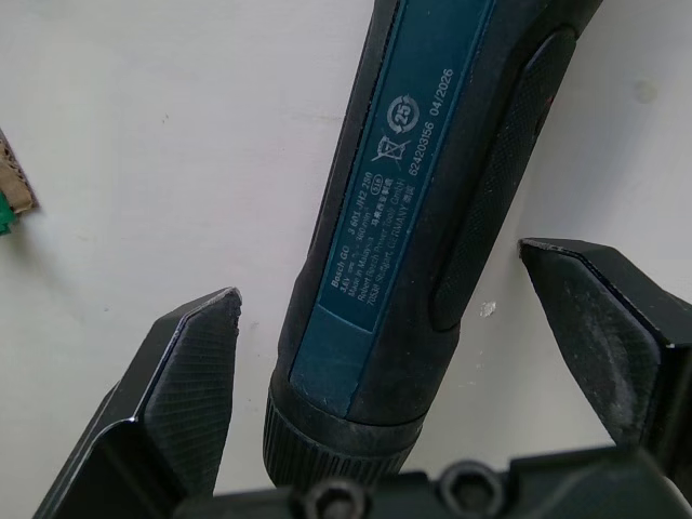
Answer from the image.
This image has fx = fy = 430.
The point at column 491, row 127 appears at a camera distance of 73 millimetres.
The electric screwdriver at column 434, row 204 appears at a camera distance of 75 millimetres.
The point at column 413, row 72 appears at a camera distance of 71 millimetres.
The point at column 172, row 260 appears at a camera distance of 138 millimetres.
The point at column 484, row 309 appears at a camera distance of 105 millimetres.
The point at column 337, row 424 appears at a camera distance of 89 millimetres.
